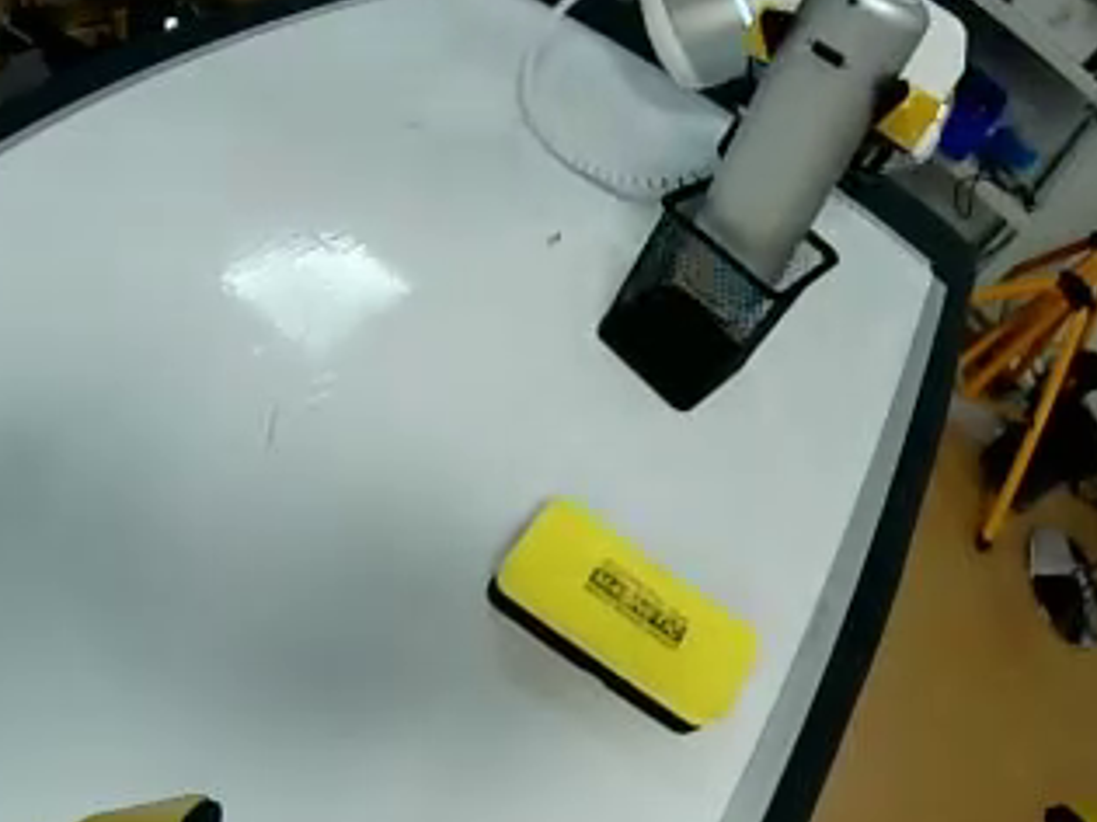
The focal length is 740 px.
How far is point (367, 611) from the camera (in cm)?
27.7
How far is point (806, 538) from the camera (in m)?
0.391
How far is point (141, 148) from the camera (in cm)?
34.1
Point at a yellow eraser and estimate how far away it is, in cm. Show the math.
Pixel: (621, 618)
Edges: (516, 542), (736, 695)
Span in pixels = √((736 - 516)² + (695 - 542)²) = 268 px
True span ≈ 11.0 cm
Distance from the camera = focal length × true span / span in pixels = 740 × 11.0 / 268 = 30.4 cm
